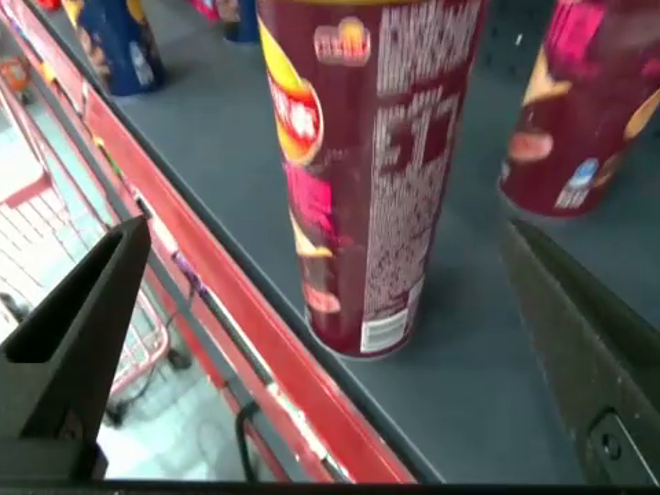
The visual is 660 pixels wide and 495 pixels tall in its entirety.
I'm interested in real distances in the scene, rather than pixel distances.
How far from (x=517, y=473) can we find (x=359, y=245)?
139 mm

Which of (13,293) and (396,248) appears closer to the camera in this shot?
(396,248)

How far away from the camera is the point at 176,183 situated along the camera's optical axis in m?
0.361

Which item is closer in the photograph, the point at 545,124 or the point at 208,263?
the point at 545,124

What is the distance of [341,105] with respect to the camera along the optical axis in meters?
0.121

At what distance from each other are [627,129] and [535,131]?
0.149ft

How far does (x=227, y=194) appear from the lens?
1.138ft

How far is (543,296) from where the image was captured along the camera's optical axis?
105 mm

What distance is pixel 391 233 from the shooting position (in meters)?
0.167

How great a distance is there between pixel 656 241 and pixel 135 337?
1.235m

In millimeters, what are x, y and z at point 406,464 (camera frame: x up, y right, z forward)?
(-105, 37, 222)

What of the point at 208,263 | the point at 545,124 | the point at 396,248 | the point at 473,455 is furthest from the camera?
the point at 208,263

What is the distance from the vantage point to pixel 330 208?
0.514 feet

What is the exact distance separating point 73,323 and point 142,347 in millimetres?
1237

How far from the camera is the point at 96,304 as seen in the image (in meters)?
0.087

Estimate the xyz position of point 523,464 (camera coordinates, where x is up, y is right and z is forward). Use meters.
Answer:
(-0.102, 0.090, 0.221)

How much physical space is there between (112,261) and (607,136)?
0.893ft

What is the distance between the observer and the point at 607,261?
0.975 ft

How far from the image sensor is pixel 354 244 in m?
0.171

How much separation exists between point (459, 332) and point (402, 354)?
36 mm

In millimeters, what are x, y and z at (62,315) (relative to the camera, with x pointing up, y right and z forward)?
(-14, -53, 85)

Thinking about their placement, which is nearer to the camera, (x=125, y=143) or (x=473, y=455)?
(x=473, y=455)

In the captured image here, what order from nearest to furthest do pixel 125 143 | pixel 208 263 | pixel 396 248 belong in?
1. pixel 396 248
2. pixel 208 263
3. pixel 125 143
